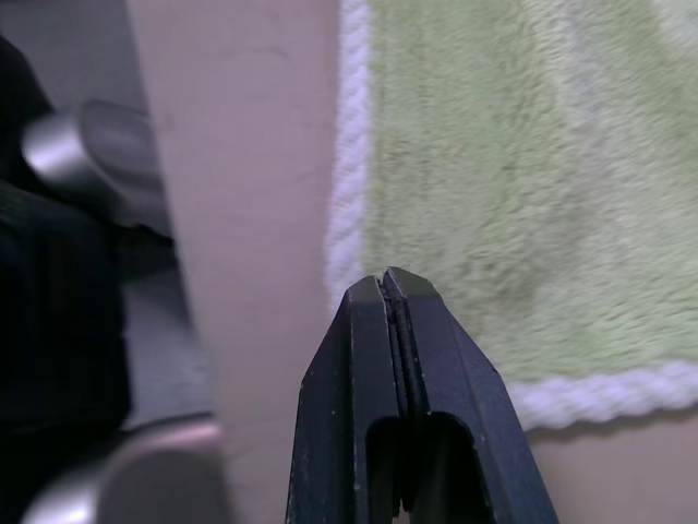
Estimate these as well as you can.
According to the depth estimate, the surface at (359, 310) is 7.3 cm from the camera.
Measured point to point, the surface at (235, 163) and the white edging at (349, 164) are 3.2 cm apart.
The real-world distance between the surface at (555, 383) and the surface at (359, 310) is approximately 4.7 cm.
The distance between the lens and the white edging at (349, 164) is 11.6 cm.
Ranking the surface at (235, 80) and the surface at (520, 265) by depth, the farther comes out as the surface at (235, 80).
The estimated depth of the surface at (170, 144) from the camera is 12.6 cm.
